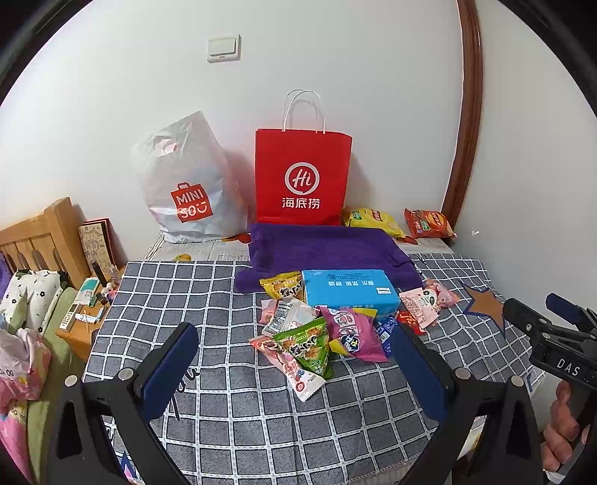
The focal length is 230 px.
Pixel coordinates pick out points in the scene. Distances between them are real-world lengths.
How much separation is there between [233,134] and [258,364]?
0.558m

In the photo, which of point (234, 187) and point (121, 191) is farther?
point (121, 191)

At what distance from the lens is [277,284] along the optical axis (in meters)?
0.355

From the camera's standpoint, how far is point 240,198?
1.831 ft

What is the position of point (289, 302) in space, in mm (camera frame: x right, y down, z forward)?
(-7, 63, 331)

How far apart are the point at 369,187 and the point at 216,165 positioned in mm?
467

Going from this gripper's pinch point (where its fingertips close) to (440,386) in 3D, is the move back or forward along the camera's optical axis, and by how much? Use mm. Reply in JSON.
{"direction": "back", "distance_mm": 73}

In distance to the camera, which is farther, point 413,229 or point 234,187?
point 413,229

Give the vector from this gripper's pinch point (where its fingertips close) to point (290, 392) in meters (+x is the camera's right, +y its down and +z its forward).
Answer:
(-0.005, 0.136, 0.129)

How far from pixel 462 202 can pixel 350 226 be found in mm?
478

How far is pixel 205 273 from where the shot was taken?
17.49 inches

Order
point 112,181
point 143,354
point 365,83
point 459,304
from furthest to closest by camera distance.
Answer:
point 112,181 > point 365,83 > point 459,304 > point 143,354

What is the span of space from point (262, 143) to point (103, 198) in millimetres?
605

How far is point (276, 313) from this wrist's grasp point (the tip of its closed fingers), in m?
0.204

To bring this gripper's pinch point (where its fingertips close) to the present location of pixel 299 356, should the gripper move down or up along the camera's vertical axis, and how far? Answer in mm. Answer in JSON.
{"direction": "down", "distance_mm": 92}

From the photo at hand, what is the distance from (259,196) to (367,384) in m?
0.472

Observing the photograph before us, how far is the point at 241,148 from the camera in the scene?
56.8 centimetres

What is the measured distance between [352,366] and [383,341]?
7.3cm

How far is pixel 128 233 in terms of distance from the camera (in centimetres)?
66.9

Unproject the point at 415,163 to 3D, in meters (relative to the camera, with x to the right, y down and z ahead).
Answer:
(0.403, -0.318, 0.638)

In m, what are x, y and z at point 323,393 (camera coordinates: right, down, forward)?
(0.037, 0.172, 0.257)

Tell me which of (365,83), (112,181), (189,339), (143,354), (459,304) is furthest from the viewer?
(112,181)

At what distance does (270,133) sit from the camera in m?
0.461

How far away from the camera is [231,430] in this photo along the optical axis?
0.695 feet

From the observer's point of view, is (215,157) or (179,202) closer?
(215,157)

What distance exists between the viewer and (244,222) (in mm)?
588

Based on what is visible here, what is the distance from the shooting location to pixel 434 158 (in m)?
0.628
